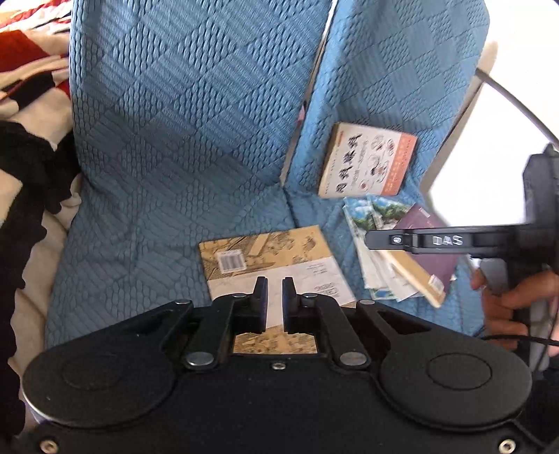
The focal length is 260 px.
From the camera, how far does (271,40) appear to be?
290mm

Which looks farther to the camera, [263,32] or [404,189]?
[404,189]

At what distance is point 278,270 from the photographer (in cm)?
37.3

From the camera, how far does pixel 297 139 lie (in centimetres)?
42.0

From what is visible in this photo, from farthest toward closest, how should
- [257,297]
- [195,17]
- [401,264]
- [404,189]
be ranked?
[404,189]
[401,264]
[195,17]
[257,297]

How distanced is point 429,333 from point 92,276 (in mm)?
400

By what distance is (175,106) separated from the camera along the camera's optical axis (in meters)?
0.340

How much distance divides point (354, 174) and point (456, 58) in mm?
318

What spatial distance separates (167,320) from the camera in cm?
7.5

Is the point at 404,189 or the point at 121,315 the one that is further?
the point at 404,189

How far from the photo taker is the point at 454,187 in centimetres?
57.6

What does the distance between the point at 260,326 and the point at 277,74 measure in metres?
0.341

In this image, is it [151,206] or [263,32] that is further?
[151,206]

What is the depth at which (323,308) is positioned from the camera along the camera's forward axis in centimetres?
8.8

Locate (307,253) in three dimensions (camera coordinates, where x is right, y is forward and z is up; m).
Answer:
(0.049, 0.411, -0.052)

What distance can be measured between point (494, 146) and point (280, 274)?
575 mm

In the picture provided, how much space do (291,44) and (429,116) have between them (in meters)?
0.315

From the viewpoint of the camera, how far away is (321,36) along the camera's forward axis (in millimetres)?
300

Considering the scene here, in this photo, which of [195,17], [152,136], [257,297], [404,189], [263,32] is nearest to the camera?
[257,297]

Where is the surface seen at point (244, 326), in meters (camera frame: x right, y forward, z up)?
(-0.012, 0.092, -0.040)

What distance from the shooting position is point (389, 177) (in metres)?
0.523

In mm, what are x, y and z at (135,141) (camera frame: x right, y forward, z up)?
(-227, 364, 126)

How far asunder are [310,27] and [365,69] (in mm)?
112
